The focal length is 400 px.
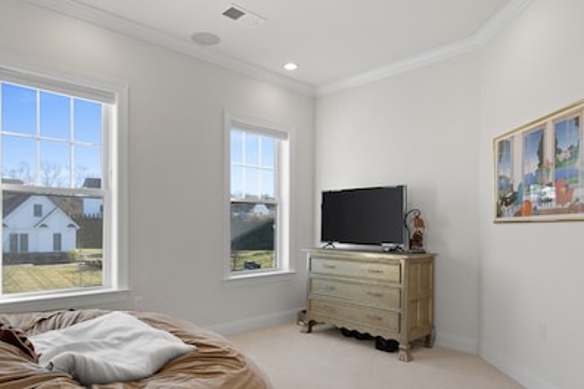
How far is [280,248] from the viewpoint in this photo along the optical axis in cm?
460

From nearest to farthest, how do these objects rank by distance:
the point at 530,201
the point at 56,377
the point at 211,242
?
the point at 56,377
the point at 530,201
the point at 211,242

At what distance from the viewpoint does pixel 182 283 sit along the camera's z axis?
3524 millimetres

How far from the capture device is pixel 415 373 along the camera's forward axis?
118 inches

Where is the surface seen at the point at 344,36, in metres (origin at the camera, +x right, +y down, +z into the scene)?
(0.44, -1.36, 3.65)

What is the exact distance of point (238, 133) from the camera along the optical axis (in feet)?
14.1

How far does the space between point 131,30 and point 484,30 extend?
2.93 m

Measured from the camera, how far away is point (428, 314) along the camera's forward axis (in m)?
3.67

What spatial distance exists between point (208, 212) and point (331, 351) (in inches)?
68.0

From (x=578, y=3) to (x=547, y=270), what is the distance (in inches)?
63.0

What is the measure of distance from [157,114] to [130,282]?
1480 millimetres

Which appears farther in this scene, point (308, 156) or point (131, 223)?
point (308, 156)

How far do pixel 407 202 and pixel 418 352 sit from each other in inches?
56.8

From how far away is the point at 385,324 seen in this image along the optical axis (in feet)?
11.4

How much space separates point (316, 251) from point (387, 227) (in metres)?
0.77

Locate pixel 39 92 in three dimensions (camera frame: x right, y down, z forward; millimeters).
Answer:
(-1898, -757, 2930)

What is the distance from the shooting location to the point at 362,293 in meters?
3.70

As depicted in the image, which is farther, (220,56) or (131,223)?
(220,56)

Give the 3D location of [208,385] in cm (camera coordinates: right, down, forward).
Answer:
(-34, 77, 150)

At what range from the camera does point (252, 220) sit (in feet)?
14.4

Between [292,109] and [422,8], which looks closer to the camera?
[422,8]

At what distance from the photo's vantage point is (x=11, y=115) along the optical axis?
2791 mm

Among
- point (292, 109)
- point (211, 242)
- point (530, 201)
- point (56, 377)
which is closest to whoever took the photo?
point (56, 377)
